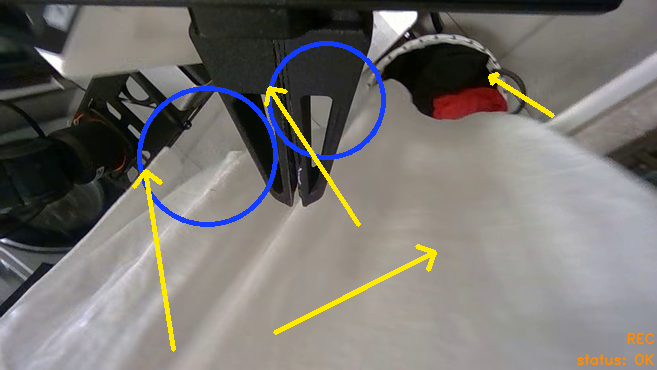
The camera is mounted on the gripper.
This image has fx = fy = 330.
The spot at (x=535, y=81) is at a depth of 1048 mm.
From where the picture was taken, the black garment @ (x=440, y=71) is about 828 mm away.
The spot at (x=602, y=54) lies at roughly 973 mm from the camera.
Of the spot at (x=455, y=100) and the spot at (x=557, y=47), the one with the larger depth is the spot at (x=557, y=47).
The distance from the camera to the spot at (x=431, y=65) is 833 mm.
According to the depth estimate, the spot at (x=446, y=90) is 841 mm from the camera.
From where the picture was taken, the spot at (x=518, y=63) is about 1038 mm away.
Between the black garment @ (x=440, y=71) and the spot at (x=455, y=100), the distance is 82 mm.
